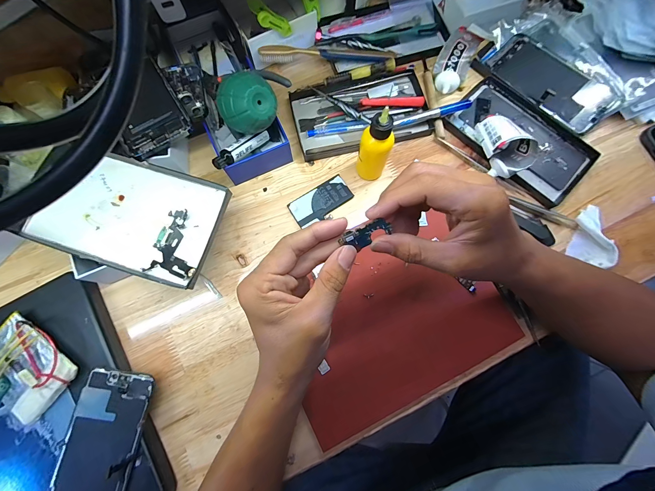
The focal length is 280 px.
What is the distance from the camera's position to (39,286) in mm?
323

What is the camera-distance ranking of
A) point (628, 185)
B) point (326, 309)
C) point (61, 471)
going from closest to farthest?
point (326, 309) < point (61, 471) < point (628, 185)

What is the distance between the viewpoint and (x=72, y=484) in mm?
252

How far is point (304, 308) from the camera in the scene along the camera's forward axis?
0.195 meters

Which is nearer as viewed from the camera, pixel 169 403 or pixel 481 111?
pixel 169 403

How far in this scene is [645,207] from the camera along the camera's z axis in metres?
0.342

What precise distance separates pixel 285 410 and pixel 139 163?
28.7 centimetres

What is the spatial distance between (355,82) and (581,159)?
0.999ft

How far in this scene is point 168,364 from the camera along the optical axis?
0.302m

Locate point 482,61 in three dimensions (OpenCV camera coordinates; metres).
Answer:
(0.218, -0.258, 0.391)

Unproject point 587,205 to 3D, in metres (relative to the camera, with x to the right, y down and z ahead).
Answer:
(0.321, -0.049, 0.343)

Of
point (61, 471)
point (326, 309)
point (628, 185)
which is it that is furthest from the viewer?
point (628, 185)

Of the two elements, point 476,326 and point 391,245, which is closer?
point 391,245

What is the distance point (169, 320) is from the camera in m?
0.313

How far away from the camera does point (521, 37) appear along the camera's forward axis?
38.2cm

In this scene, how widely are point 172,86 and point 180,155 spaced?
0.253 feet

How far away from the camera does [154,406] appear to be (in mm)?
292

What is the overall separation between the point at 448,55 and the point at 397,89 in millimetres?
90

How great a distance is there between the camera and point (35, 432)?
10.30 inches

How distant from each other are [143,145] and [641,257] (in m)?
0.580

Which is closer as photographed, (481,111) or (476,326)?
(476,326)

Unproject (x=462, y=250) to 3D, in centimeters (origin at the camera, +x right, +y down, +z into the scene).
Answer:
(9.8, 0.3, 20.3)

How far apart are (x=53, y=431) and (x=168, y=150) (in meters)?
0.298
